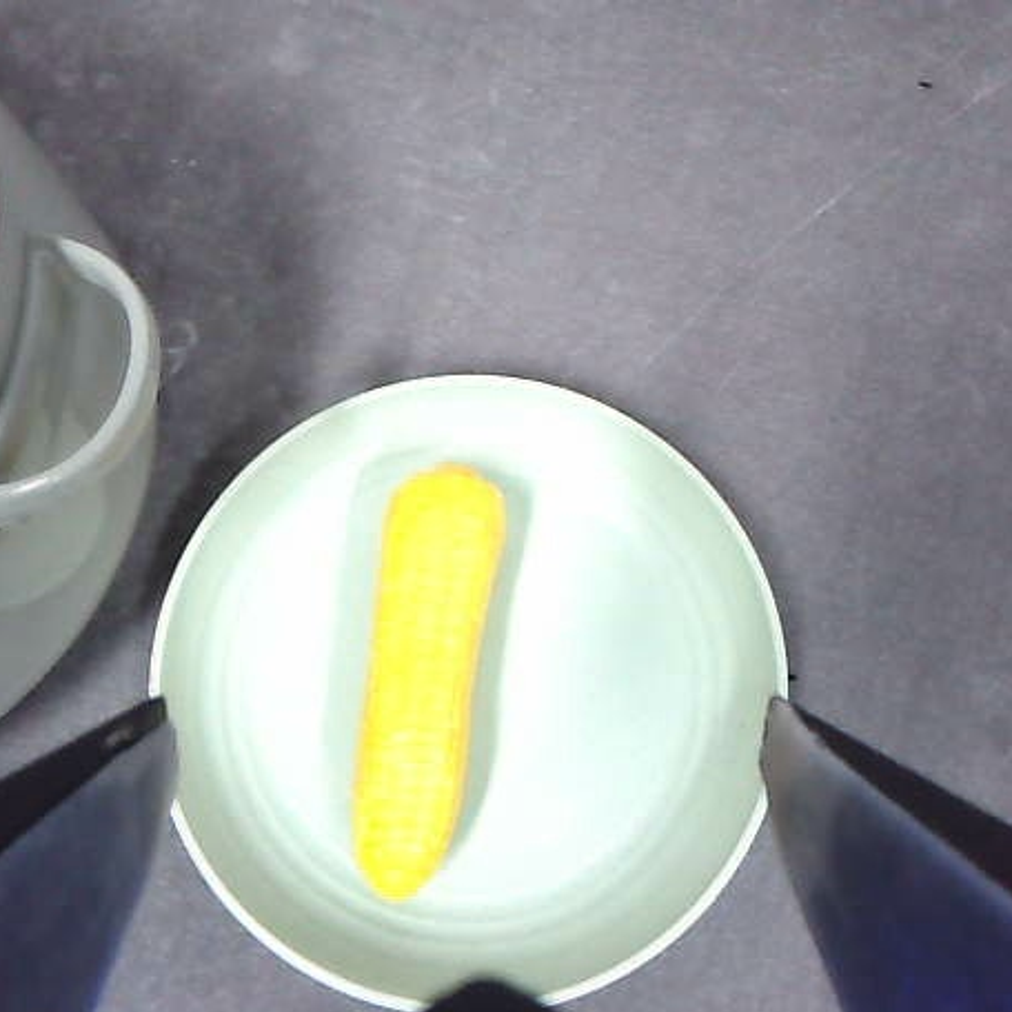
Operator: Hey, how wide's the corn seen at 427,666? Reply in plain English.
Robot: The corn seen at 427,666: about 3.4 cm.
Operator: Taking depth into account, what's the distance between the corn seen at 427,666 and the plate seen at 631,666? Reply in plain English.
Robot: Best guess: 7.5 cm.
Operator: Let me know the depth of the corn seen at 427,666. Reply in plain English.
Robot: Close to 30.4 cm.
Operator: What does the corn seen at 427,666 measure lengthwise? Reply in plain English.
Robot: Probably 13.4 cm.
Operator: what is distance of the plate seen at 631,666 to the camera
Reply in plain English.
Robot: About 33.7 cm.
